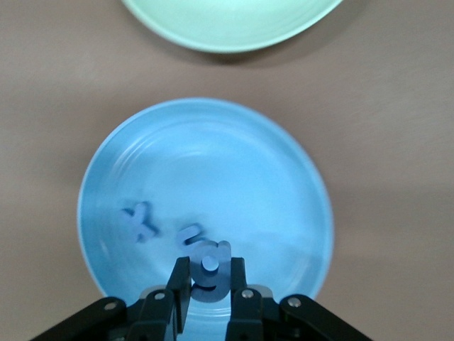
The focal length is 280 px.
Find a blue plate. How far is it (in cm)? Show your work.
Pixel: (206, 163)
Endpoints: (79, 203), (328, 197)
Apparent size = sqrt((328 - 79)^2 + (203 - 197)^2) = 249 px
Actual size ≈ 19.5 cm
Depth = focal length * actual size / apparent size = 280 * 19.5 / 249 = 21.9 cm
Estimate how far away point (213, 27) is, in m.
0.20
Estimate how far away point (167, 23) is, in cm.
19.6
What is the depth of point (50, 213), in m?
0.26
